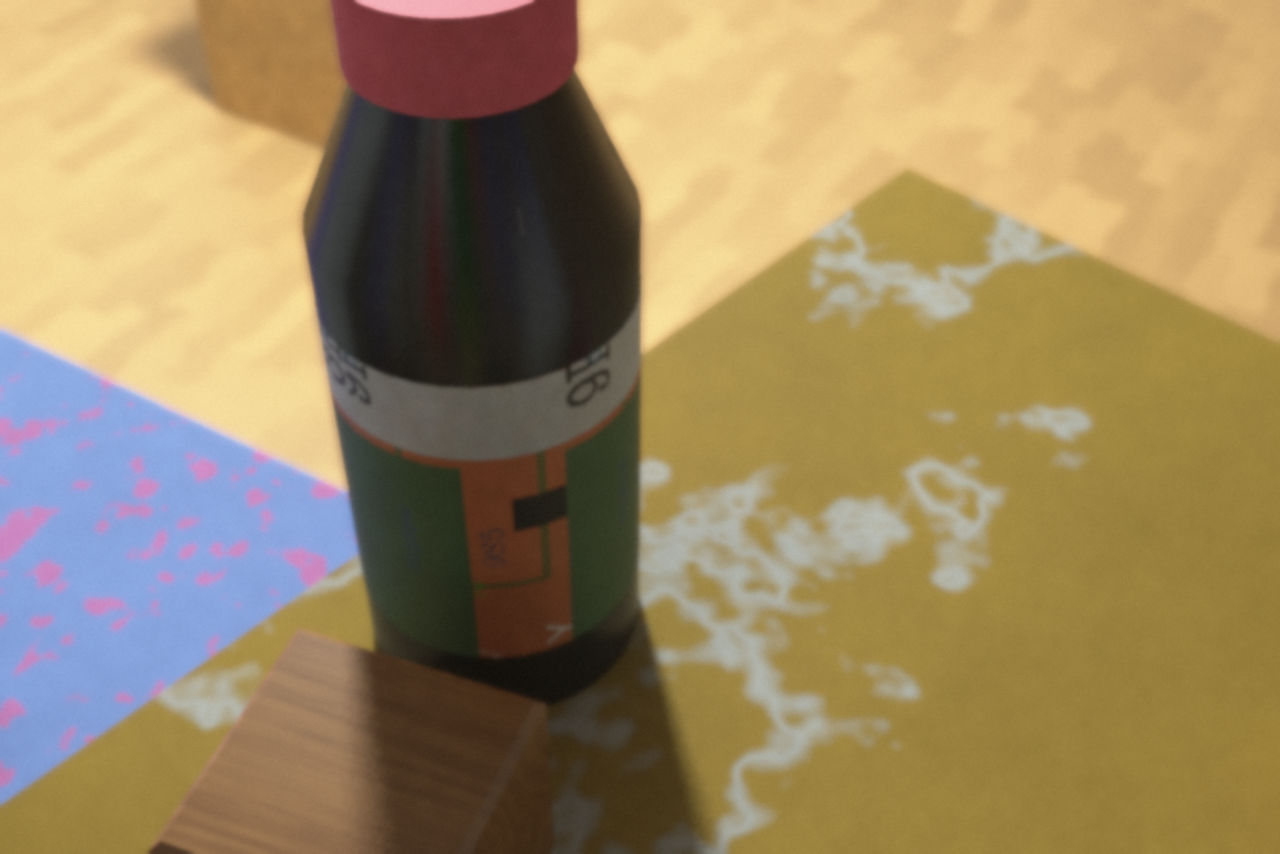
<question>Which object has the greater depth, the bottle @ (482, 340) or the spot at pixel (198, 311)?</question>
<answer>The spot at pixel (198, 311)</answer>
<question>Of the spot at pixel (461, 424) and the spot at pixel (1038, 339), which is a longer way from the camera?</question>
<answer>The spot at pixel (1038, 339)</answer>
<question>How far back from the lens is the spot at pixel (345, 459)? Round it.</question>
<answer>About 23 centimetres</answer>
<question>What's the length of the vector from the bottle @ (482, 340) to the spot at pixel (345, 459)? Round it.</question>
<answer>About 4 centimetres</answer>
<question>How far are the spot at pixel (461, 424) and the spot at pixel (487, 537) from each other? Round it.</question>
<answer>About 2 centimetres</answer>
